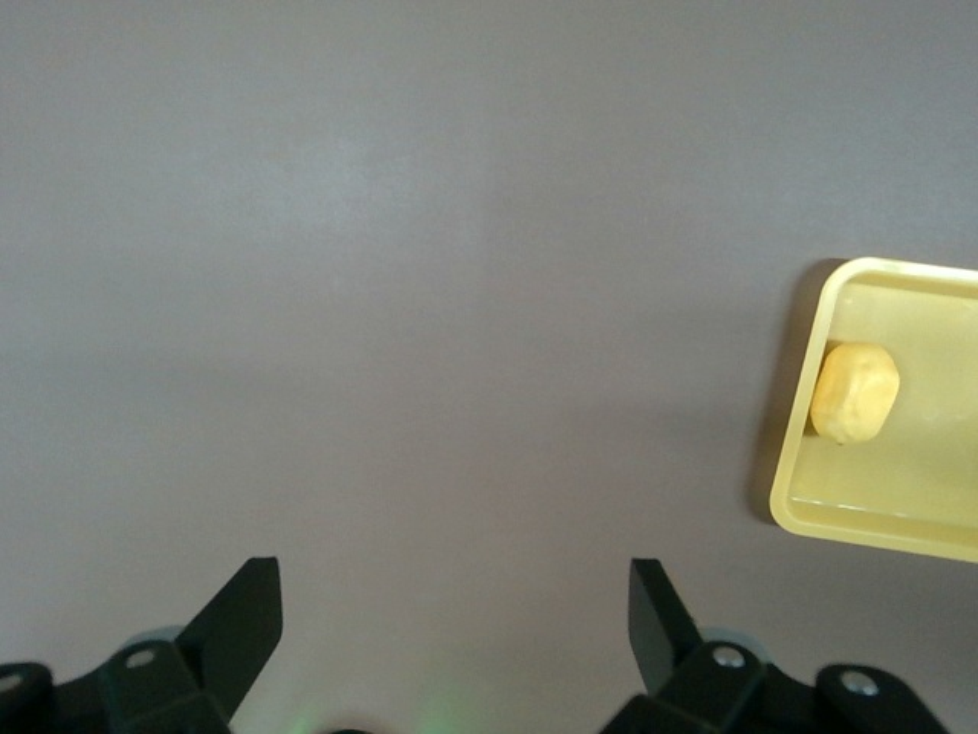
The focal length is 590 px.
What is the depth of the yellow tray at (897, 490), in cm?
54.2
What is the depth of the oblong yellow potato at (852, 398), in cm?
51.6
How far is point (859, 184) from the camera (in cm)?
50.8
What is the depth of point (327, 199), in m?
0.563
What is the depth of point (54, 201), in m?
0.594
